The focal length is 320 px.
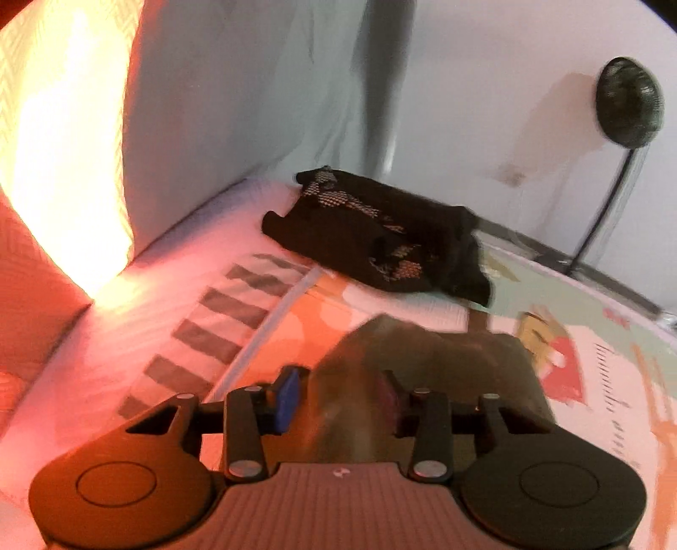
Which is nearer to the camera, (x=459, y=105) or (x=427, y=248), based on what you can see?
(x=427, y=248)

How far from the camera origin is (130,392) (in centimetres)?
24.7

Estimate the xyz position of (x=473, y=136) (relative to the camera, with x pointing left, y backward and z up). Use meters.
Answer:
(-0.540, -1.075, 0.657)

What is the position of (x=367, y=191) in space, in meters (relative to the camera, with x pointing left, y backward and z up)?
(-0.041, -0.452, 0.161)

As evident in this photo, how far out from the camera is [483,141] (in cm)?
107.2

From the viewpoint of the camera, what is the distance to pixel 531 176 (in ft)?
3.49

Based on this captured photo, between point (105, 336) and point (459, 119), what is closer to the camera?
point (105, 336)

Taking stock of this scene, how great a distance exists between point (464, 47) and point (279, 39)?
88.2 centimetres

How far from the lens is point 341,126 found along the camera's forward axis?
0.88 m

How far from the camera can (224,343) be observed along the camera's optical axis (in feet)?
0.97

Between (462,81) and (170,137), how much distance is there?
112.2 centimetres

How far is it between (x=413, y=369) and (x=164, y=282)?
0.31 metres

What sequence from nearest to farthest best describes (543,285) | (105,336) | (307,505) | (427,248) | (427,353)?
(307,505) < (427,353) < (105,336) < (427,248) < (543,285)

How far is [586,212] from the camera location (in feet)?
3.36

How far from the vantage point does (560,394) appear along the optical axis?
299 mm

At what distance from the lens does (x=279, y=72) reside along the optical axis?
1.445ft

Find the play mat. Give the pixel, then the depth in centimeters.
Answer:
(593, 402), 29.2 centimeters

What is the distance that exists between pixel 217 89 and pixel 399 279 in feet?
1.17
